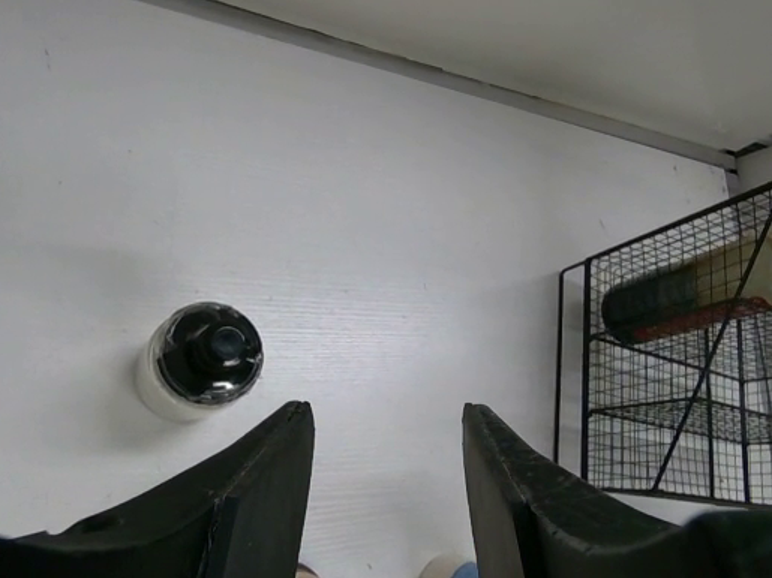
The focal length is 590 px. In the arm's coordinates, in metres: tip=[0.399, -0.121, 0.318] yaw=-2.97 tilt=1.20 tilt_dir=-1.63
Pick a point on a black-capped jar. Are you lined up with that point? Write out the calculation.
Black-capped jar: at (201, 360)
Going straight down, the gripper lands at: (190, 467)
Gap right in the image ≈ -0.017 m
Gap up in the image ≈ 0.050 m
Image right, in the arm's axes = (cos(yaw), sin(yaw)) = (cos(-2.97), sin(-2.97)) = (-0.985, -0.171)
Image up, in the arm's axes = (-sin(yaw), cos(yaw)) = (0.171, -0.985)
Move = gap right × image right + gap up × image up = -0.017 × (-0.985, -0.171) + 0.050 × (0.171, -0.985) = (0.025, -0.046) m
Goal = tip + move = (0.399, -0.121) + (0.025, -0.046) = (0.424, -0.167) m
Distance to move = √(0.025² + (-0.046)²) = 0.052 m
Lined up (within 0.02 m)? 0.052 ≥ 0.02, so no
